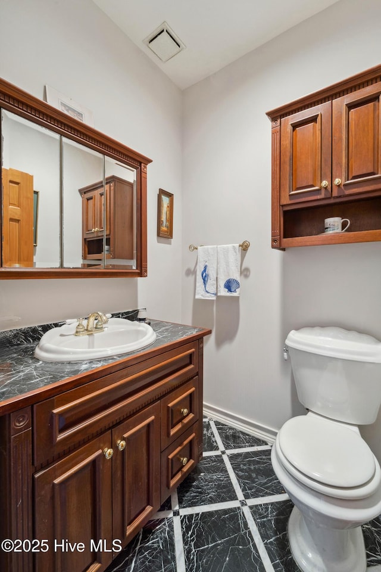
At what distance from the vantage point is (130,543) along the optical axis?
1075 mm

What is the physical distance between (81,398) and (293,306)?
1.30 m

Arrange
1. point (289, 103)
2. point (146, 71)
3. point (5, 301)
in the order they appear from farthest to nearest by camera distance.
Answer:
1. point (146, 71)
2. point (289, 103)
3. point (5, 301)

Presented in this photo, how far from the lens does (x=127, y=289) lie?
1.64m

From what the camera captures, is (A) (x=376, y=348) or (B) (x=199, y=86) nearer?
(A) (x=376, y=348)

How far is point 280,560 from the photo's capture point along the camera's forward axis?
3.27 feet

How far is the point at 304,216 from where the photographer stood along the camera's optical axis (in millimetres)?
1473

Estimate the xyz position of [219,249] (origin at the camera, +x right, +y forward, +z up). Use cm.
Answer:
(22, 180, 27)

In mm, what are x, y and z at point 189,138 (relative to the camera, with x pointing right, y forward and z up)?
(-7, 2035, 1231)

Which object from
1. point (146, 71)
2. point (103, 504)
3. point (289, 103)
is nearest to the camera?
point (103, 504)

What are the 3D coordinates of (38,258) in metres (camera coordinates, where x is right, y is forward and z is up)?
(-0.71, 1.13, 0.13)

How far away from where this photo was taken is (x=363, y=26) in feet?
4.29

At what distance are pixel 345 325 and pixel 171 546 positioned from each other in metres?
1.36

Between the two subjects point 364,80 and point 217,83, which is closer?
point 364,80

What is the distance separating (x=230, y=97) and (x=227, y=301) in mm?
1500

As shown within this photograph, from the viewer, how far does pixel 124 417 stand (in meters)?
0.92

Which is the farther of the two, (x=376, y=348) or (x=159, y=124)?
(x=159, y=124)

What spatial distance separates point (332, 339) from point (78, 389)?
3.99 ft

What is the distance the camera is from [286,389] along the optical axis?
5.32 ft

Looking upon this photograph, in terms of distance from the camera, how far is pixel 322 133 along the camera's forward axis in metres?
1.22

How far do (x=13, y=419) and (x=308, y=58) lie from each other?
87.9 inches

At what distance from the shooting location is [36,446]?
0.67m

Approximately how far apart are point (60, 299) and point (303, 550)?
1563 mm
